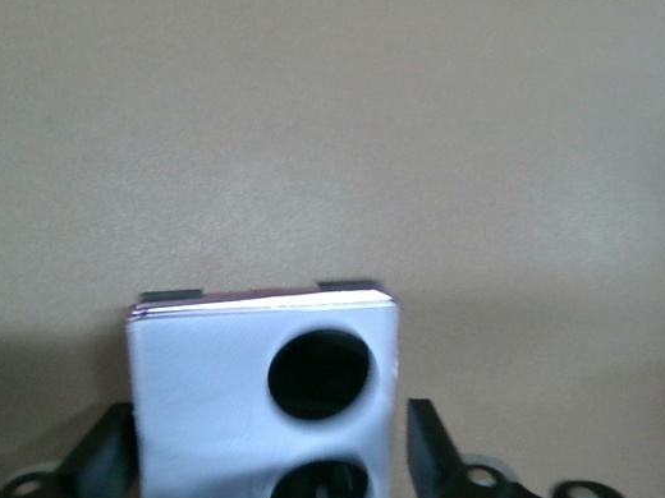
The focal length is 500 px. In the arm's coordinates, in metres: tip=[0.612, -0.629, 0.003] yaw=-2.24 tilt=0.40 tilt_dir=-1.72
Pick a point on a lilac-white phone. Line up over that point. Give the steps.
Lilac-white phone: at (261, 407)
Where the gripper would land: (274, 413)
Error right in the image ≈ -0.012 m
Error up in the image ≈ 0.010 m
Image right, in the arm's axes = (cos(yaw), sin(yaw)) = (cos(-2.24), sin(-2.24)) = (-0.620, -0.784)
Image up, in the arm's axes = (-sin(yaw), cos(yaw)) = (0.784, -0.620)
Move = error right × image right + error up × image up = -0.012 × (-0.620, -0.784) + 0.010 × (0.784, -0.620) = (0.015, 0.003) m
Target = tip + move = (0.612, -0.629) + (0.015, 0.003) = (0.627, -0.626) m
Length of the move = √(0.015² + 0.003²) = 0.015 m
Lined up before moving (within 0.02 m)? 0.015 < 0.02, so yes
